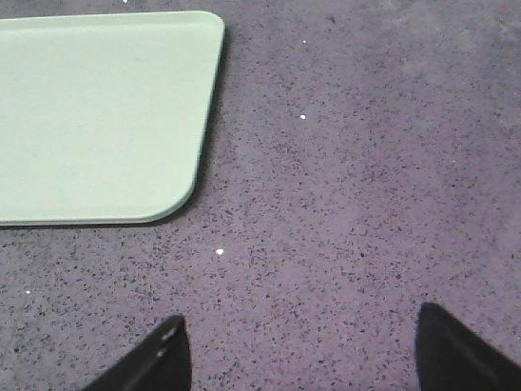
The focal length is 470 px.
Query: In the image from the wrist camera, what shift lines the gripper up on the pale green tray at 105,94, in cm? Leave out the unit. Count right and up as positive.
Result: (-17.6, 2.5)
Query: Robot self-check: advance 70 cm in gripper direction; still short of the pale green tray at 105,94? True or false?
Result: false
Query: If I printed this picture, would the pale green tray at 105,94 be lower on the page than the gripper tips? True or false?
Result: false
